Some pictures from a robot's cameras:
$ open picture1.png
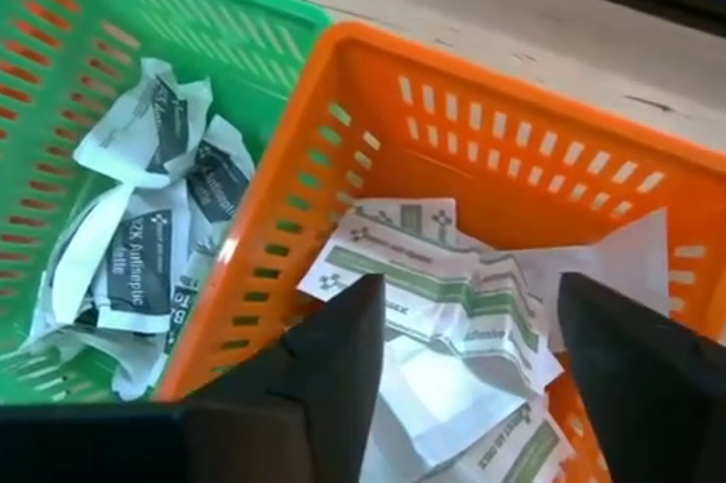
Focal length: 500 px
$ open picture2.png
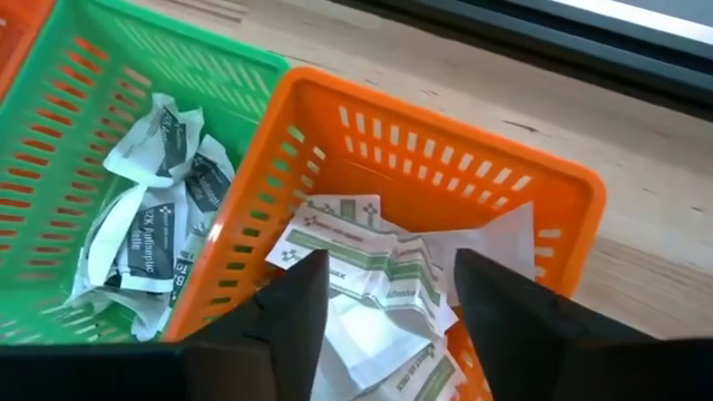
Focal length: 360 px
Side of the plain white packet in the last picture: left.
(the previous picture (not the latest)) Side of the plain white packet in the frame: left.
